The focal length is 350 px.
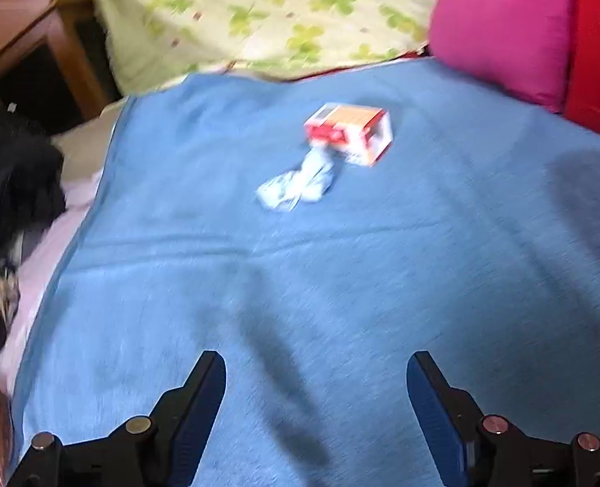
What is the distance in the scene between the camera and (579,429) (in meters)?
0.132

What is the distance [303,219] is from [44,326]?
0.332 metres

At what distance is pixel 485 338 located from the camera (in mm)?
198

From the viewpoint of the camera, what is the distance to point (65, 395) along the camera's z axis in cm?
24.6

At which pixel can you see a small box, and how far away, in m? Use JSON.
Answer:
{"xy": [350, 132], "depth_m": 0.351}

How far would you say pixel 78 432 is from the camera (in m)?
0.216

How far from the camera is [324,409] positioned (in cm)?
19.6

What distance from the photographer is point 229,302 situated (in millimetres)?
282

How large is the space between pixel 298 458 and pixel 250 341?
3.80 inches

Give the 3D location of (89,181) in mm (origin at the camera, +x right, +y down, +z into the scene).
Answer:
(-427, -132, 597)

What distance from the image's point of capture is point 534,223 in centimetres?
25.0

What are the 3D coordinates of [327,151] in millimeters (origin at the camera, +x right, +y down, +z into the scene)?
(32, -108, 395)

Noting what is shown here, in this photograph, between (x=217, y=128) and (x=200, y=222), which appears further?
(x=217, y=128)

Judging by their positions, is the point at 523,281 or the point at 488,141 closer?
the point at 523,281

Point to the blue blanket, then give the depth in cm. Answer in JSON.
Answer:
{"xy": [370, 277], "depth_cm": 26.2}

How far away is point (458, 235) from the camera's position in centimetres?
26.5

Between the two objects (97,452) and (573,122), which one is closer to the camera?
(97,452)

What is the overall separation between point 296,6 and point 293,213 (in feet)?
2.457

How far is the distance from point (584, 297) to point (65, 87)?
45.25 inches
